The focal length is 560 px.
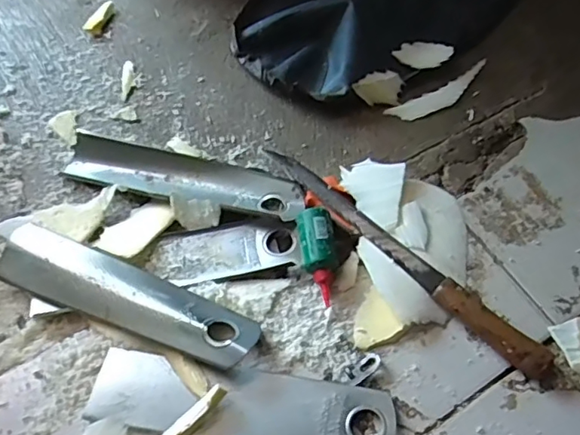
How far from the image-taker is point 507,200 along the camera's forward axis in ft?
2.316

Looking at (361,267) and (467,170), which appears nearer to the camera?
(361,267)

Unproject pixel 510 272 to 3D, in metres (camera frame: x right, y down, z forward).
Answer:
(0.267, 0.066, 0.651)

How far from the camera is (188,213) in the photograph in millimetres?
708

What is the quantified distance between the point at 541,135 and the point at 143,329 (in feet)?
1.876

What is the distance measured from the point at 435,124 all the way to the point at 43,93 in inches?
22.09

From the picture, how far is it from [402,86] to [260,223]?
305 millimetres

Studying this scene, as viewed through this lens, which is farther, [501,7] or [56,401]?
[501,7]

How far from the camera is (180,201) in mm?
708

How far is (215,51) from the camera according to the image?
2.841 ft

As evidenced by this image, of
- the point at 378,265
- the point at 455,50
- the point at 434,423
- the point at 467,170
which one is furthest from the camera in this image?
the point at 455,50

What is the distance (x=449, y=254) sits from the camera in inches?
26.11

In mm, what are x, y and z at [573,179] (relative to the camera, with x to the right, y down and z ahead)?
(383, -52, 713)

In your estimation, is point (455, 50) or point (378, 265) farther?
point (455, 50)

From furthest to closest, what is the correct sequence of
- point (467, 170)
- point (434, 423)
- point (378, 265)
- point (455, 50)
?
point (455, 50) → point (467, 170) → point (378, 265) → point (434, 423)

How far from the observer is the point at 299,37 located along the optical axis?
849 mm

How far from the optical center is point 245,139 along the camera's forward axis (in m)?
0.786

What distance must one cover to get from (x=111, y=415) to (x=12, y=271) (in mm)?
208

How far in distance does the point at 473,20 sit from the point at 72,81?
612mm

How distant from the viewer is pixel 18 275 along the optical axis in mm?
668

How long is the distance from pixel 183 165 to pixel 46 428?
33.7 cm

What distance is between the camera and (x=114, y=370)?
612mm

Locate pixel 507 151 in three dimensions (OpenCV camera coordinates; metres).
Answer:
(0.308, -0.094, 0.756)
